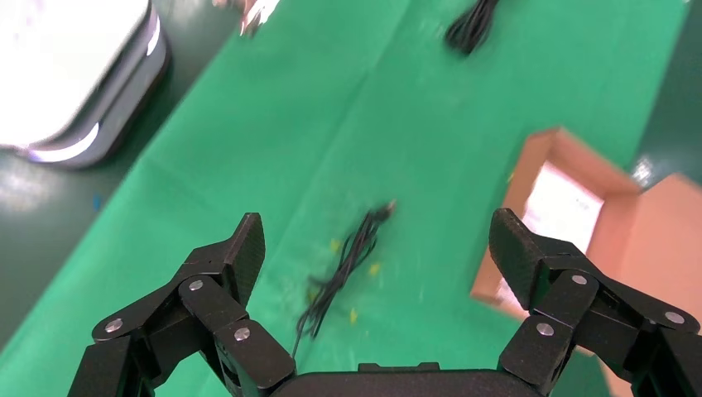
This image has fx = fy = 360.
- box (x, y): column 531, row 174
